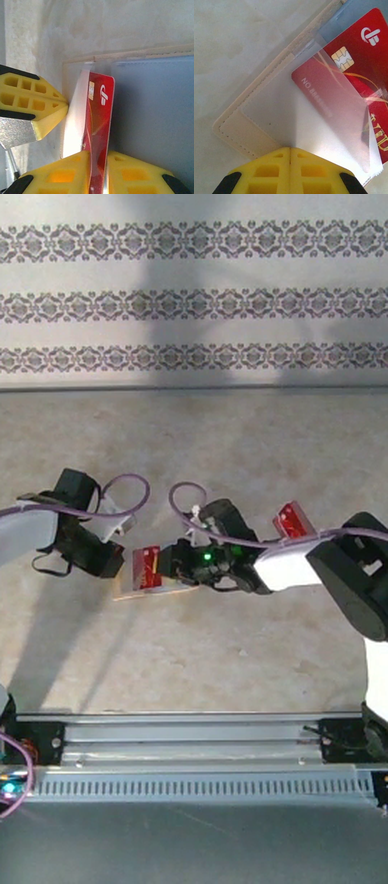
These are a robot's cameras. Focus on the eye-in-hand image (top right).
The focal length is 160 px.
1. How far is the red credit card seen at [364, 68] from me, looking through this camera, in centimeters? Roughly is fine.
8 cm
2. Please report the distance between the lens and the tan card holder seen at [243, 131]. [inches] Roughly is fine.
3 in
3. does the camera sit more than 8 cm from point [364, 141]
yes
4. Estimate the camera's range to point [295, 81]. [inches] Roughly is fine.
3 in
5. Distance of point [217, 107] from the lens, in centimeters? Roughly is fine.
8 cm
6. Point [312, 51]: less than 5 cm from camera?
no
